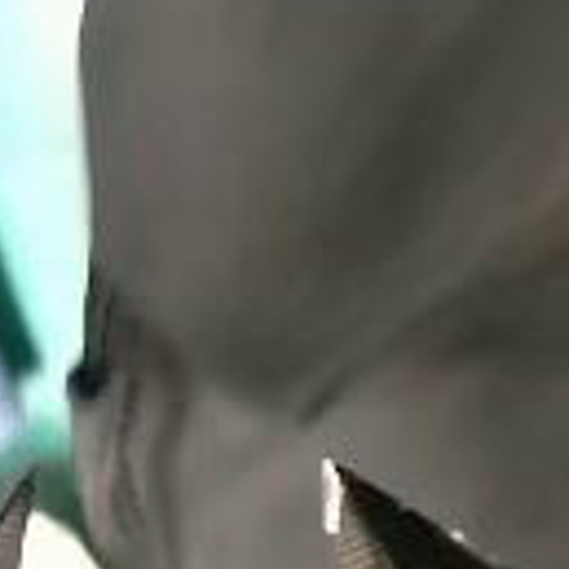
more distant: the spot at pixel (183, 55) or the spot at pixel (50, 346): the spot at pixel (50, 346)
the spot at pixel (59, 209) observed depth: 22 cm
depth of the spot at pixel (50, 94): 21 cm
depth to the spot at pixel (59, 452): 24 cm
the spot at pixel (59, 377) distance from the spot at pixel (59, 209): 4 cm
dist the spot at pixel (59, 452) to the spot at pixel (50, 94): 8 cm
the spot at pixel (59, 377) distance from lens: 23 cm
